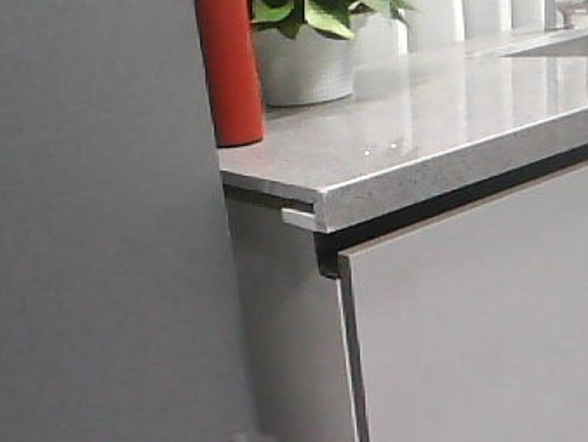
the spot at pixel (216,404) depth (from camera) - 700 mm
the spot at pixel (336,211) camera depth - 778 mm
lens-to-spot at pixel (383,439) distance - 843 mm
distance camera to the spot at pixel (385,413) - 840 mm
distance camera to the spot at pixel (529,253) - 940 mm
camera depth of the spot at pixel (334,305) - 816 mm
